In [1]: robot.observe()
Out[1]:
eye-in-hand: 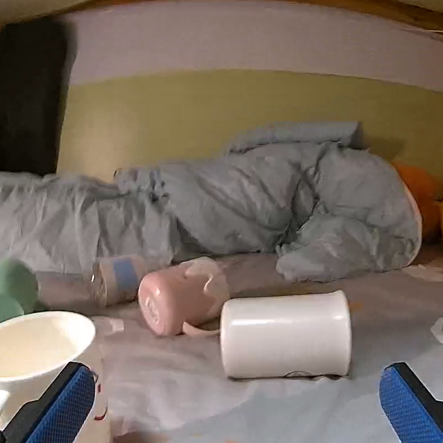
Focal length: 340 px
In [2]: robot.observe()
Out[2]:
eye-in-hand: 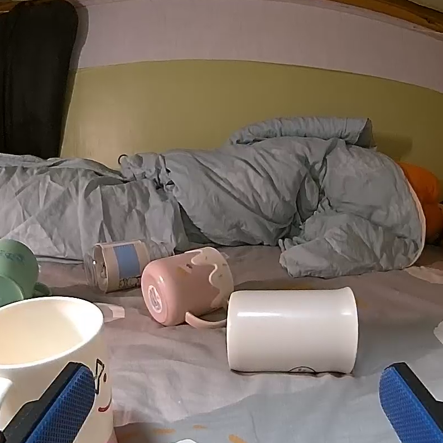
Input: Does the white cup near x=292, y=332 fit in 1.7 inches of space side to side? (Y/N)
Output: N.
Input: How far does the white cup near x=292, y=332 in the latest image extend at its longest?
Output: 4.3 inches.
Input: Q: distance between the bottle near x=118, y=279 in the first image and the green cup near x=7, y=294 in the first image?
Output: 7.2 inches.
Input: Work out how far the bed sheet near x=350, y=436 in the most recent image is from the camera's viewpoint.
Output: 8.2 inches.
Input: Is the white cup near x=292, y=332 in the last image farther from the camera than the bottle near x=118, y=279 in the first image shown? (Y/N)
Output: N.
